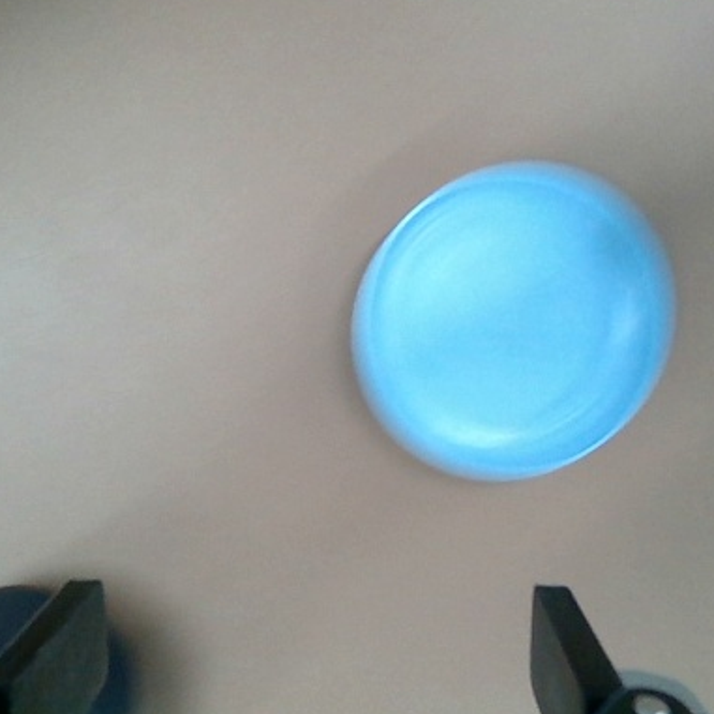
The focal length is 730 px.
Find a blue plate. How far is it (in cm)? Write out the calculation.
Pixel: (514, 304)
Opposite edges: (380, 421), (646, 222)
Apparent size = sqrt((646 - 380)^2 + (421 - 222)^2) = 332 px
Actual size ≈ 21.1 cm
Depth = focal length * actual size / apparent size = 730 * 21.1 / 332 = 46.4 cm
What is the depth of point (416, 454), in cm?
49.8
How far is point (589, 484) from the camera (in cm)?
50.6
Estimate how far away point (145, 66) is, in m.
0.45
